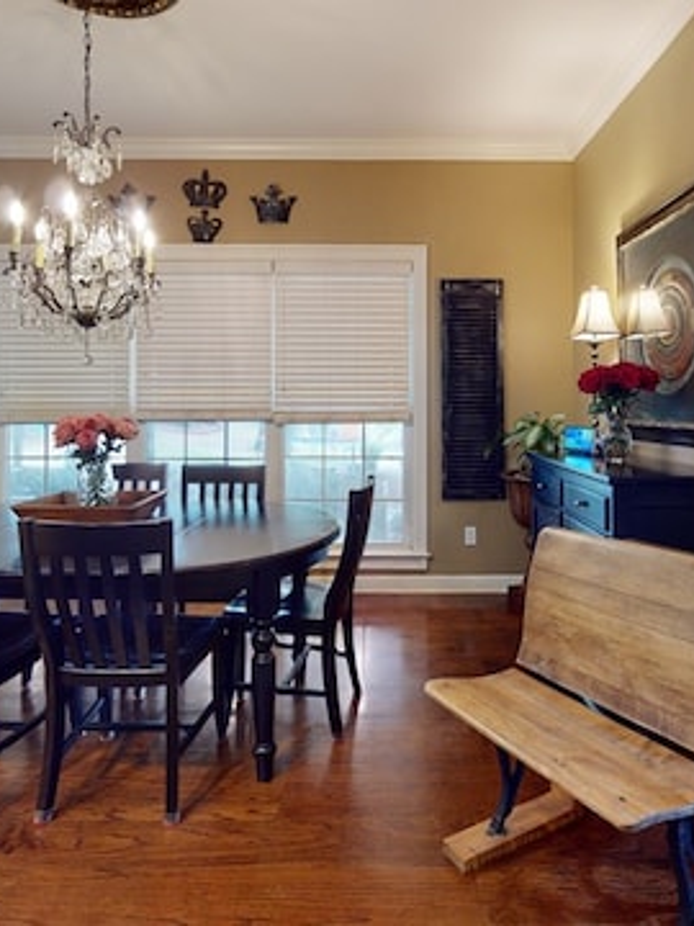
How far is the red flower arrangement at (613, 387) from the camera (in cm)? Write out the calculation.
Edges: (577, 385), (660, 382)
Actual size ~ 31.9 cm
Apparent size = sqrt((660 - 577)**2 + (385 - 382)**2) = 83 px
Focal length ~ 740 px
Depth = focal length * actual size / apparent size = 740 * 31.9 / 83 = 284.4 cm
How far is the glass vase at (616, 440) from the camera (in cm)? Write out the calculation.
Edges: (613, 406), (619, 466)
Actual size ~ 23.5 cm
Apparent size = sqrt((619 - 613)**2 + (466 - 406)**2) = 60 px
Depth = focal length * actual size / apparent size = 740 * 23.5 / 60 = 289.8 cm
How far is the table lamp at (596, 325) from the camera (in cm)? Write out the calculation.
Edges: (582, 292), (603, 360)
Actual size ~ 33.9 cm
Apparent size = sqrt((603 - 582)**2 + (360 - 292)**2) = 71 px
Depth = focal length * actual size / apparent size = 740 * 33.9 / 71 = 353.3 cm
